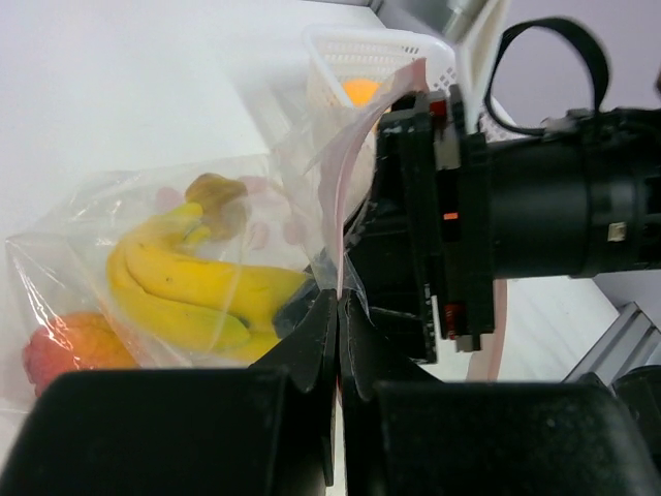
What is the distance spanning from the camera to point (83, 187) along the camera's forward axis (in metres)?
0.349

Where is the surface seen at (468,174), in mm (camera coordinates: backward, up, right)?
(-127, 24, 42)

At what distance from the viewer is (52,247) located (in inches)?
12.24

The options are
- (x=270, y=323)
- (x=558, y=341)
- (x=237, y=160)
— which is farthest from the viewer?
(x=558, y=341)

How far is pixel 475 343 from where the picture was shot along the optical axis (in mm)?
159

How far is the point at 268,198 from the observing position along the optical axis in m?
0.386

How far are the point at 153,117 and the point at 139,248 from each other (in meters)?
0.242

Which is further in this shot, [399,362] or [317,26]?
[317,26]

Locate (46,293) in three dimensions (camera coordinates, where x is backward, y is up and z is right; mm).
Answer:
(-293, -33, -212)

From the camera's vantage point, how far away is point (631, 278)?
0.620 metres

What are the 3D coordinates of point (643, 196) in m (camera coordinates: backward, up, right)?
(-0.131, 0.017, 0.102)

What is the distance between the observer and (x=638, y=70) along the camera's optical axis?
538 mm

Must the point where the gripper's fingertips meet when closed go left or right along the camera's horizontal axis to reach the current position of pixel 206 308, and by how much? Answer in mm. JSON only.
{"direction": "left", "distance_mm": 69}

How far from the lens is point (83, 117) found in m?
0.386

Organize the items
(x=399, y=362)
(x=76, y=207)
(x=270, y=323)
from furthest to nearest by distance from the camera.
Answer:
(x=76, y=207) > (x=270, y=323) > (x=399, y=362)

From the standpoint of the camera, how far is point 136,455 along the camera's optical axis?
1.18 inches

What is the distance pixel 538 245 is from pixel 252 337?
138 millimetres

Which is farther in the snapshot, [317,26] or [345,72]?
[345,72]

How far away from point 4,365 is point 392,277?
0.272 m

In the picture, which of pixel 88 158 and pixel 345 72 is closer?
pixel 88 158

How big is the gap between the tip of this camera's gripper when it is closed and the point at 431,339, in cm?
4.4

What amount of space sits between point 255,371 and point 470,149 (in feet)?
0.362

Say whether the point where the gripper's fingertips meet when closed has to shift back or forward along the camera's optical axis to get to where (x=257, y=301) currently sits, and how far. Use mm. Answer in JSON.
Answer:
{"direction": "forward", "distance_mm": 53}

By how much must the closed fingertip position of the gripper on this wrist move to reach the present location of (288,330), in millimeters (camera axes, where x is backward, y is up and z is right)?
(-45, -20, -24)

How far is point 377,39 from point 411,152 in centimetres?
44.5

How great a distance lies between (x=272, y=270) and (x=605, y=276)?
63.8cm

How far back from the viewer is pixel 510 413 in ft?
0.104
